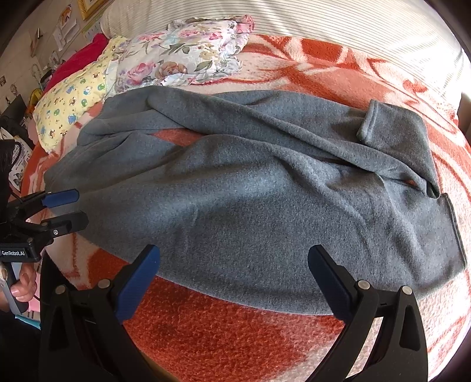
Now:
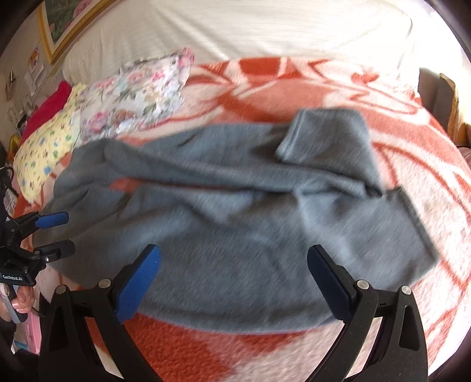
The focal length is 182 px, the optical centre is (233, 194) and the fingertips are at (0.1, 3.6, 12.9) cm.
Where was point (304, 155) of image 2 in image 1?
[382, 143]
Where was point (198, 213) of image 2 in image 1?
[297, 175]
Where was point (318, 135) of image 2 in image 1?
[391, 128]
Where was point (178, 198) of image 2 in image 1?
[275, 153]
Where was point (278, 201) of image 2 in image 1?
[365, 179]
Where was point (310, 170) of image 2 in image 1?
[392, 157]
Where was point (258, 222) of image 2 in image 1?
[358, 195]
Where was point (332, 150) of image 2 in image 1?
[404, 146]
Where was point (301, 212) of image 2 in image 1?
[387, 194]
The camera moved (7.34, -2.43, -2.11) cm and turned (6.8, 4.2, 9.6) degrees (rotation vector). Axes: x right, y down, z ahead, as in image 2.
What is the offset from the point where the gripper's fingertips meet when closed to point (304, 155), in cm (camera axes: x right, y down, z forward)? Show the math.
Same point in image 1: (382, 143)
Lens distortion: too large to triangulate
Estimated depth ≈ 20.0 cm
Right of the camera ≈ 8.4 cm
Down from the camera ≈ -4.6 cm
From the fingertips = (right, down, depth) - fingertips = (8.4, -4.6, 20.0) - (0.1, 3.6, 12.9) = (8.3, -8.2, 7.1) cm
If I closed now, would that point be between the fingertips? no
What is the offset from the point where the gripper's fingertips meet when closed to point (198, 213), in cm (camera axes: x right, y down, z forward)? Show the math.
Same point in image 1: (297, 175)
Lens distortion: small
Without the rotation = (297, 175) rotated by (-6.8, -4.2, -9.6) degrees = (280, 188)
Parallax in x = 280 - 198 = 82 px
Pixels from centre = 280 - 233 = 47 px
Depth = (focal length * move right - pixels from centre * move ahead) / parallax = (182 * 7.34 - 47 * (-2.11)) / 82 = (1335.88 - (-99.17)) / 82 = 1435.05 / 82 = 17.5 cm
Right of the camera = (x - centre x) * depth / focal length = (198 - 233) * 17.5 / 182 = -3.4 cm
Down from the camera = (y - centre y) * depth / focal length = (213 - 194) * 17.5 / 182 = 1.8 cm
From the fingertips = (right, down, depth) - fingertips = (-3.4, 1.8, 17.5) - (0.1, 3.6, 12.9) = (-3.5, -1.8, 4.6) cm
If I closed now, would that point be between the fingertips? no
